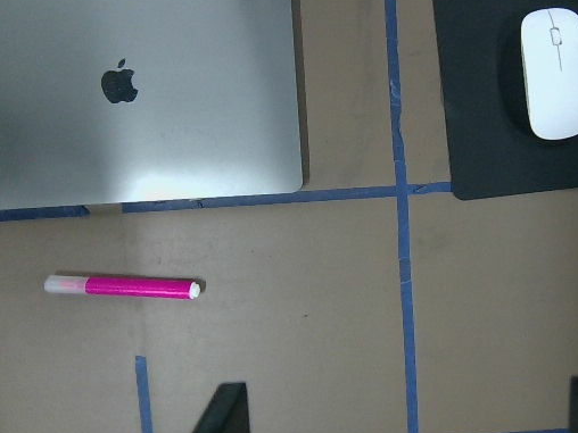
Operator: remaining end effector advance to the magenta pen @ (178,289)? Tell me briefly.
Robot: Looks like 29.6 centimeters.
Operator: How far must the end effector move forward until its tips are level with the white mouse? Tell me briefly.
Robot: About 29.9 centimeters along the axis.
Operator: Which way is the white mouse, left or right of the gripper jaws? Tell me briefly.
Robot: Confirmed: right.
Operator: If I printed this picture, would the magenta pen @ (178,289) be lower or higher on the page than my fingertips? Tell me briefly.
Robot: The magenta pen @ (178,289) is higher in the picture.
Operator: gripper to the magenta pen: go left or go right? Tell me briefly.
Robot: Looks like left.
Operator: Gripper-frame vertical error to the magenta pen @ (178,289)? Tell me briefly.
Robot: Move 4.9 centimeters down.
